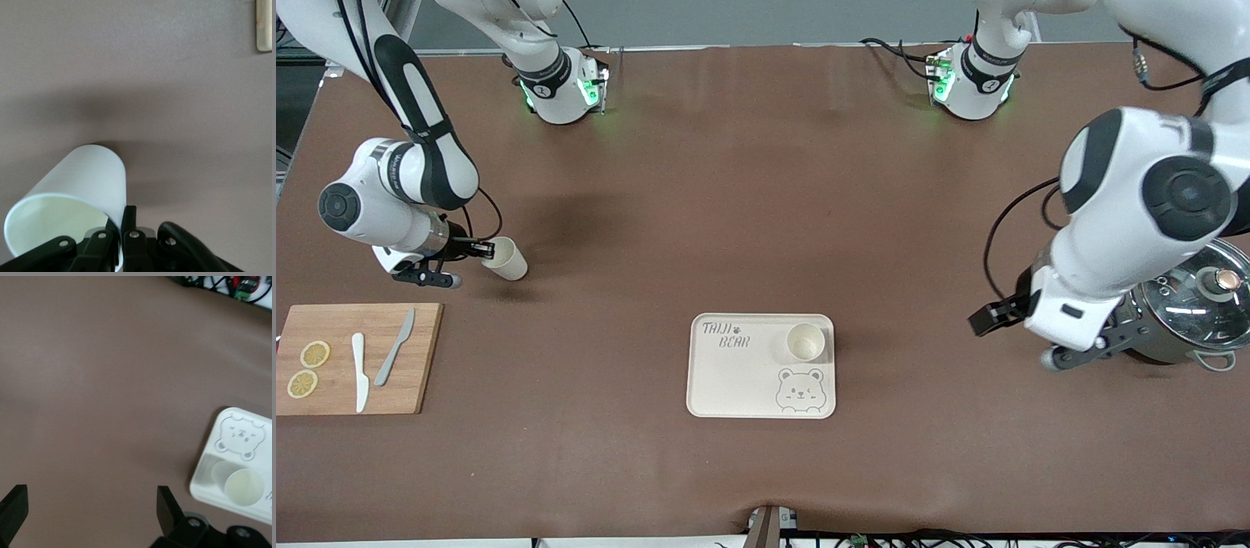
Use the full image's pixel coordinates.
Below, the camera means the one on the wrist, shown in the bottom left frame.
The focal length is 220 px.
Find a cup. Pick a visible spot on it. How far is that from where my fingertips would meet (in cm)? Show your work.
Where the fingertips would meet: at (92, 497), depth ≈ 16.4 cm
Cup: at (243, 486), depth ≈ 40.6 cm
Ahead = object depth - fingertip depth = 40.6 - 16.4 = 24.2 cm
Right of the fingertips ≈ 26.6 cm
Down from the fingertips ≈ 7.2 cm
Total distance = sqrt(ahead^2 + right^2 + down^2) = sqrt(24.2^2 + 26.6^2 + 7.2^2) = 36.7 cm
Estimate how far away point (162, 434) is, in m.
0.49
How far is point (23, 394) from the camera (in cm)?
49.0
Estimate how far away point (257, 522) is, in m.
0.51
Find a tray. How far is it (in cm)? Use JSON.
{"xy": [263, 431], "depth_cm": 48.0}
